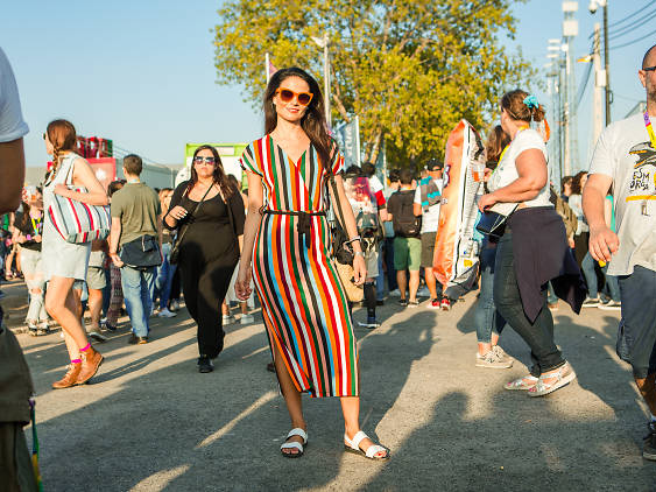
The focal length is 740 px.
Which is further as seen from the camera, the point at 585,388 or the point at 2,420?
the point at 585,388

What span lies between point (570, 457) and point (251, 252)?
2.00 m

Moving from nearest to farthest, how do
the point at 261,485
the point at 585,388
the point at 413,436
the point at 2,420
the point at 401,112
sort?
the point at 2,420 < the point at 261,485 < the point at 413,436 < the point at 585,388 < the point at 401,112

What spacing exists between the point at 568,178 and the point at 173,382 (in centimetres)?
825

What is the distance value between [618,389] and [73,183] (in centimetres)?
433

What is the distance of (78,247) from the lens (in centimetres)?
586

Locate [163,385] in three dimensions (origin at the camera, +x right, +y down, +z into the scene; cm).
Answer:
(-132, 112, 589)

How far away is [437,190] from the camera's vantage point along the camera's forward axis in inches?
425

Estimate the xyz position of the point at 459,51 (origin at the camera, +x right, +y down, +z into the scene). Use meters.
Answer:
(5.27, -7.78, 29.83)

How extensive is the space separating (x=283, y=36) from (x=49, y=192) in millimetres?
24823

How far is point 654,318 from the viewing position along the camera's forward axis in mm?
3602

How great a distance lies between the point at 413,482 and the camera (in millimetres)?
3579

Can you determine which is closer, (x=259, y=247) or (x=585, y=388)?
(x=259, y=247)

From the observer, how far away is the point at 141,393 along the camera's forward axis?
18.3 ft

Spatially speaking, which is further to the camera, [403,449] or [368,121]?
[368,121]

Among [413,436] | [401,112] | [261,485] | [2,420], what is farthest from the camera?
[401,112]

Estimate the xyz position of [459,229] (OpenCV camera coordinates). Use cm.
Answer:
(98, -13, 557)

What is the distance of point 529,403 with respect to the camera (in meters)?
5.06

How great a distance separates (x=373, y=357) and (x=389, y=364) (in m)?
0.37

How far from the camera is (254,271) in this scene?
4.07 metres

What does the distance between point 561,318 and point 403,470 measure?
6.23 meters

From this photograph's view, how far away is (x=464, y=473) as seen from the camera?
3.67 meters

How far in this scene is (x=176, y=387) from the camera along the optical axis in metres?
5.78
